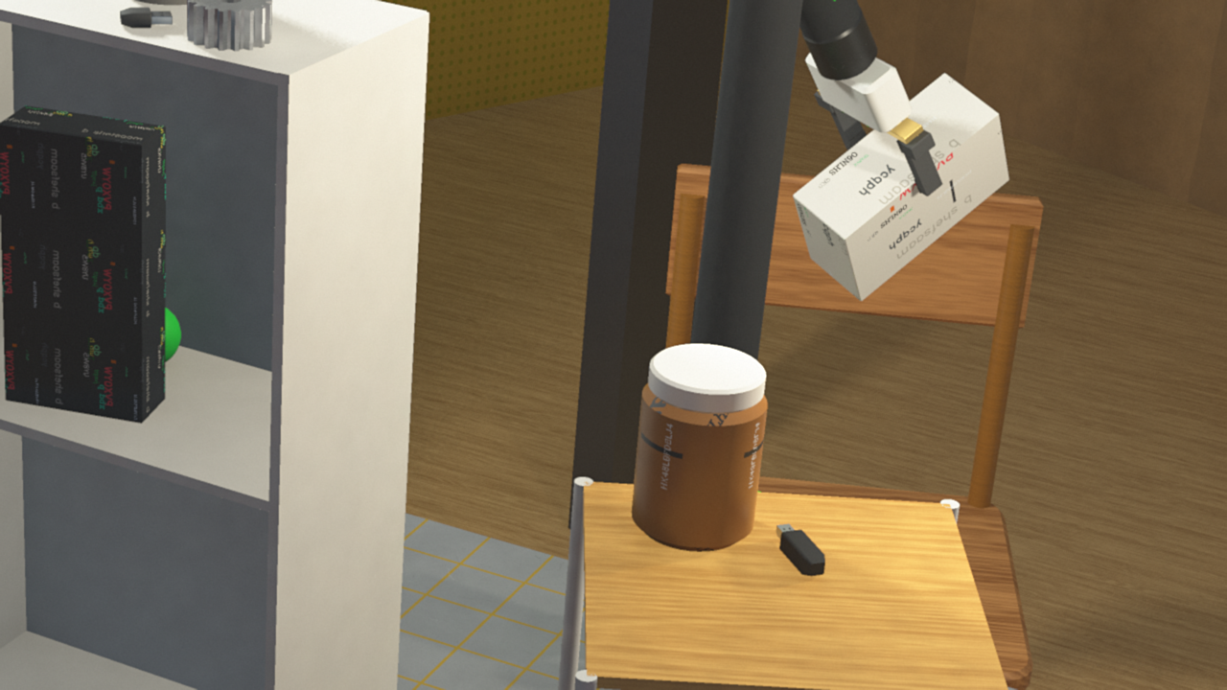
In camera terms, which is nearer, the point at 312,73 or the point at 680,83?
the point at 312,73

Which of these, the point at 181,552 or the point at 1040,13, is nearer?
the point at 181,552

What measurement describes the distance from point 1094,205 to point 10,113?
3955mm

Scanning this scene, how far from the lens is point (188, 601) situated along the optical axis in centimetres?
170.1

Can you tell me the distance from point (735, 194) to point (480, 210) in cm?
332.7

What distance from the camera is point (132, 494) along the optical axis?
168.9 cm

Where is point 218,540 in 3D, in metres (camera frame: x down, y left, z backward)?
(0.136, 0.275, -1.669)

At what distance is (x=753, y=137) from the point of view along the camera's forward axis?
5.396ft

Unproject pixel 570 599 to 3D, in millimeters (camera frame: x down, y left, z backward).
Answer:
(156, 26, -1469)

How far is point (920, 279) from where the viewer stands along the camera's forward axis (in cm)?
278.5

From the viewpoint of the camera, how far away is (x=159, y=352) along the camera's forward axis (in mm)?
1523

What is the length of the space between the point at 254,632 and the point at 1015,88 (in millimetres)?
4218

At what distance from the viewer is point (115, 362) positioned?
149.9cm

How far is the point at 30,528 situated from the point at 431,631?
312 mm

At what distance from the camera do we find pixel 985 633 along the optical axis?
1.31 metres

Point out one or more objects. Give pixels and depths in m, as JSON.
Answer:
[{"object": "plug", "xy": [144, 17], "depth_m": 1.375}, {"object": "gear", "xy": [229, 23], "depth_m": 1.350}]

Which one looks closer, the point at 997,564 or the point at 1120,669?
the point at 997,564

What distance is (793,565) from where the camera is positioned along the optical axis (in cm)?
136.6
